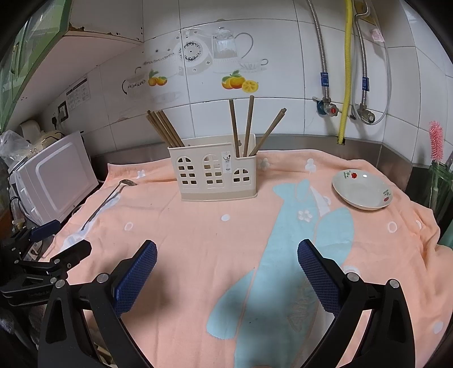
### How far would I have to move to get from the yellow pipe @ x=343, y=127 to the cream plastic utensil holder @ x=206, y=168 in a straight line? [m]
0.419 m

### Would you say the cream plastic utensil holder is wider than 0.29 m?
No

